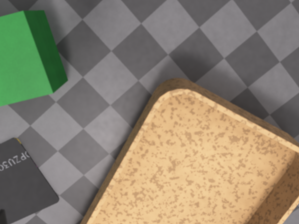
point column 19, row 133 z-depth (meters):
0.20
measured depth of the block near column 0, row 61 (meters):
0.16
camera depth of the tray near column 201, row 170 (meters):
0.21
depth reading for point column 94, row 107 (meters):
0.20
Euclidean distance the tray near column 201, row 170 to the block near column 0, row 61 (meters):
0.13
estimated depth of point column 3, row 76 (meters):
0.16
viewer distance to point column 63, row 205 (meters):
0.22
